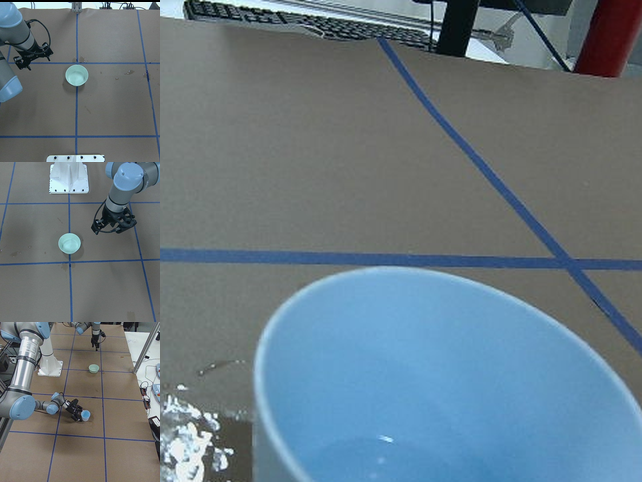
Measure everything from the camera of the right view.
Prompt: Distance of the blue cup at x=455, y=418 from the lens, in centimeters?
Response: about 16.4 cm

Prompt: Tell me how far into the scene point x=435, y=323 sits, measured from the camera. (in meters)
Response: about 0.156 m

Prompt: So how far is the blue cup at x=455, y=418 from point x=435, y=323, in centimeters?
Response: about 2.8 cm

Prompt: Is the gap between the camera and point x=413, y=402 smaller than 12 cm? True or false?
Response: false

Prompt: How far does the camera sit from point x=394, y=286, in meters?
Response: about 0.149 m

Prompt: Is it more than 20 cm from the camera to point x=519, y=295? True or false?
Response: true

